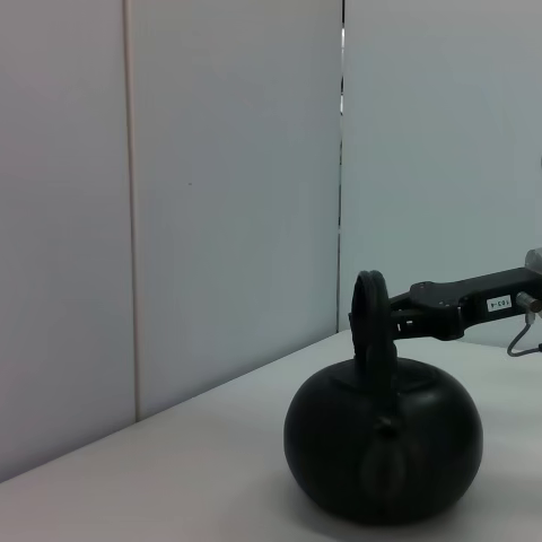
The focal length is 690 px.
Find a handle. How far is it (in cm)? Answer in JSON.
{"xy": [369, 316], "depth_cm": 42.8}
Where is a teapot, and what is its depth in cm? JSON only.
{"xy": [384, 446], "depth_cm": 41.0}
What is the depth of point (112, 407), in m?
0.589
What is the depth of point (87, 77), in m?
0.534
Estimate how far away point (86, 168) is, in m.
0.541
